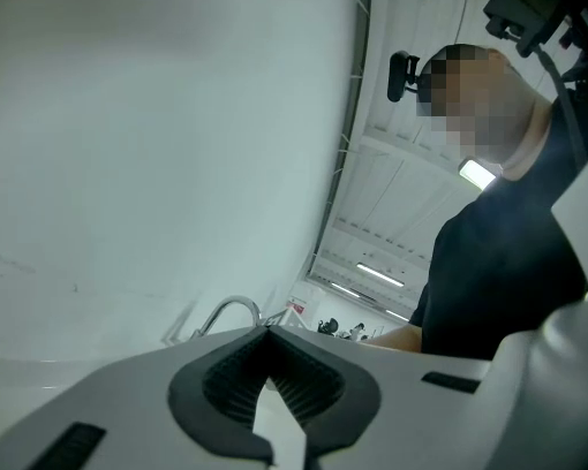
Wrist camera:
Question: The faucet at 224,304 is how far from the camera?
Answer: 1.5 ft

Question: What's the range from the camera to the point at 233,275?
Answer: 2.0 ft

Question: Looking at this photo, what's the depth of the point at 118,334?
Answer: 0.7 ft

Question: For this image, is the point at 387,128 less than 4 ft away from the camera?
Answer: no

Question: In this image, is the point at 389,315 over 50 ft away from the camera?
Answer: no

